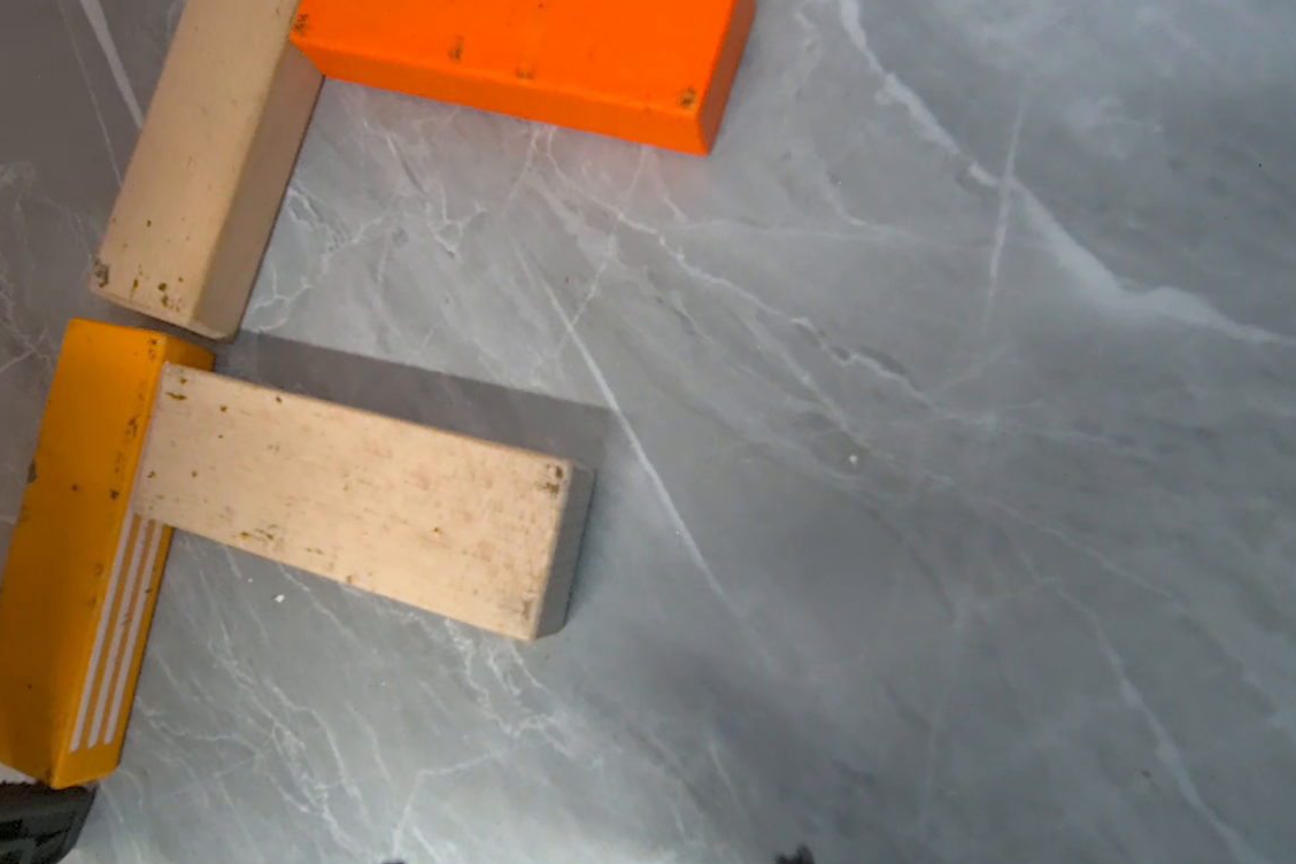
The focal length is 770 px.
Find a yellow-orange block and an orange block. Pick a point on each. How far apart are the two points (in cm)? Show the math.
Yellow-orange block: pixel (87, 552), depth ≈ 15.6 cm
Orange block: pixel (547, 25), depth ≈ 14.1 cm
Gap in the image plane ≈ 13.1 cm
Depth gap = 15.6 − 14.1 = 1.5 cm
Straight-line distance = √(gap in the image plane² + depth gap²) = √(13.1² + 1.5²) = 13.2 cm
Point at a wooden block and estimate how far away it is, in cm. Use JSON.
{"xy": [417, 514], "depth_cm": 13.6}
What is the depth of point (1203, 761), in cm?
11.3
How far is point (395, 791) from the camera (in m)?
0.15
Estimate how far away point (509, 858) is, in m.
0.14
